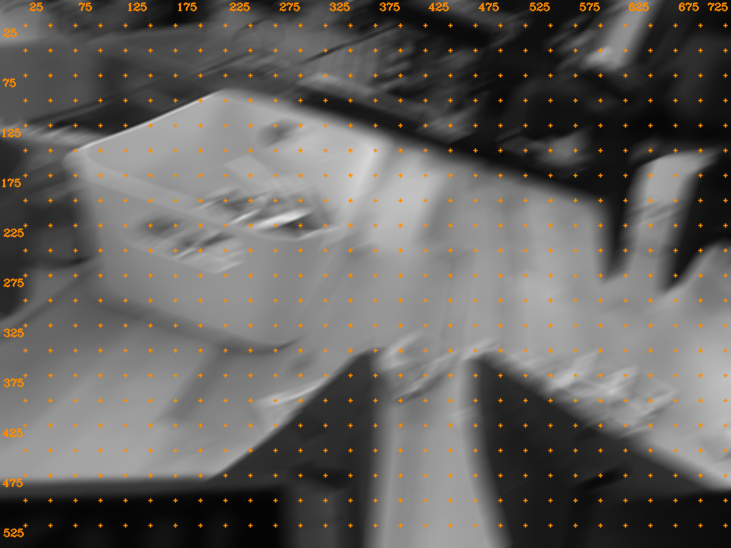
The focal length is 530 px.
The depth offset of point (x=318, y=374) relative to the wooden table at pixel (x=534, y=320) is -9.6 centimeters.
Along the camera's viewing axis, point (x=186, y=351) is 28.0 centimeters out.
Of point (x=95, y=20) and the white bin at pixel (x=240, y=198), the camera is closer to the white bin at pixel (x=240, y=198).
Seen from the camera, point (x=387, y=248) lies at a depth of 42.4 centimeters.
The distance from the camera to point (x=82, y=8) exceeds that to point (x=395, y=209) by 230.1 centimeters.
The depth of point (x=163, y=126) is 34.0 centimeters.
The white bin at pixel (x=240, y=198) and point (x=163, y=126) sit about 6.4 centimeters from each other.
